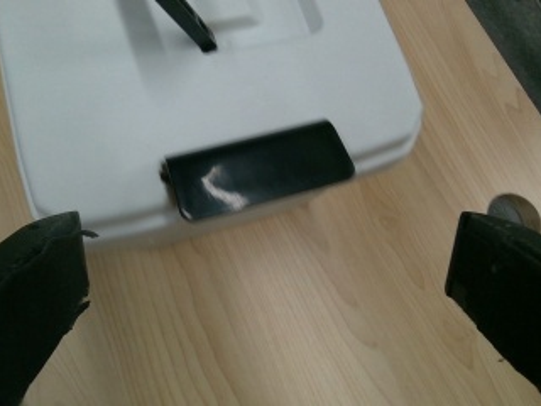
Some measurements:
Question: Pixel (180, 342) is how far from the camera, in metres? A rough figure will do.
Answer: 0.26 metres

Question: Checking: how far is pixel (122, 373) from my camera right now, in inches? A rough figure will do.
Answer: 10 inches

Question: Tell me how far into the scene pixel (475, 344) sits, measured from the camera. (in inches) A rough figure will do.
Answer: 12 inches

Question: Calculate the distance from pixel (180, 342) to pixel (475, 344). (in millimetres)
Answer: 228 millimetres

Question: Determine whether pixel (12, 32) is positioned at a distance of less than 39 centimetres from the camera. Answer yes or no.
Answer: yes

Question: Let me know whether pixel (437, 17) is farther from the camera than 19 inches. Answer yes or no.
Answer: no

